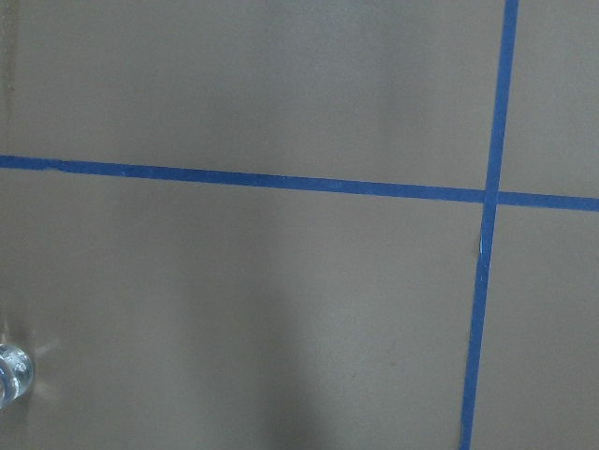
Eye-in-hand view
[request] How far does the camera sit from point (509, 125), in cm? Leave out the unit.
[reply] 33.3
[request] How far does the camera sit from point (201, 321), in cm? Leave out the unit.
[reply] 35.1
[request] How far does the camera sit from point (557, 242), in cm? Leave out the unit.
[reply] 33.8
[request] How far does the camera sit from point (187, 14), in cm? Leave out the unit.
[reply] 33.4
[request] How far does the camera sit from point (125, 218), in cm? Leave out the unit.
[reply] 34.7
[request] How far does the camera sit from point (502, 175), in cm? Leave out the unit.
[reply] 33.5
